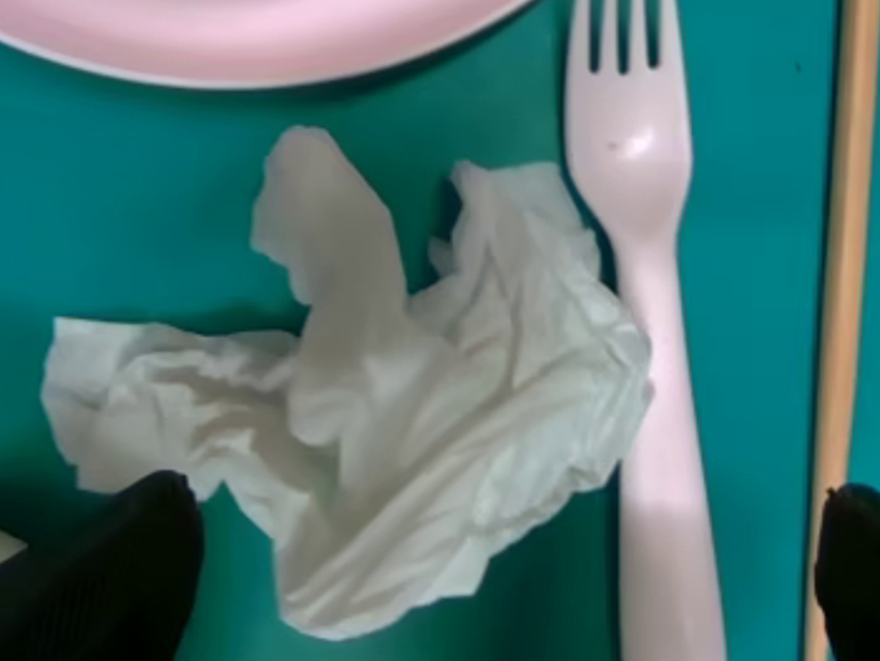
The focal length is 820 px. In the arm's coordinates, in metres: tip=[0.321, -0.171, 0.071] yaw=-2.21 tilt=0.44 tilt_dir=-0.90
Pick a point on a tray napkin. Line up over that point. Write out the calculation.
Tray napkin: at (385, 431)
Spot straight below the gripper: (482, 444)
Offset right in the image ≈ -0.015 m
Offset up in the image ≈ 0.000 m
Image right, in the arm's axes = (cos(yaw), sin(yaw)) = (cos(-2.21), sin(-2.21)) = (-0.597, -0.803)
Image up, in the arm's axes = (-sin(yaw), cos(yaw)) = (0.803, -0.597)
Move = offset right * image right + offset up * image up = -0.015 * (-0.597, -0.803) + 0.000 * (0.803, -0.597) = (0.009, 0.012) m
New position = tip + move = (0.321, -0.171) + (0.009, 0.012) = (0.330, -0.159) m
Distance to move = sqrt(0.009^2 + 0.012^2) = 0.015 m
Lined up to begin with (within 0.02 m)? 0.015 < 0.02, so yes
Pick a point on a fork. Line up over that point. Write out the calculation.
Fork: at (642, 277)
Spot straight below the gripper: (482, 444)
Offset right in the image ≈ 0.035 m
Offset up in the image ≈ 0.022 m
Image right, in the arm's axes = (cos(yaw), sin(yaw)) = (cos(-2.21), sin(-2.21)) = (-0.597, -0.803)
Image up, in the arm's axes = (-sin(yaw), cos(yaw)) = (0.803, -0.597)
Move = offset right * image right + offset up * image up = 0.035 * (-0.597, -0.803) + 0.022 * (0.803, -0.597) = (-0.003, -0.041) m
New position = tip + move = (0.321, -0.171) + (-0.003, -0.041) = (0.318, -0.212) m
Distance to move = sqrt((-0.003)^2 + (-0.041)^2) = 0.041 m
Lined up to begin with (within 0.02 m)? 0.041 >= 0.02, so no
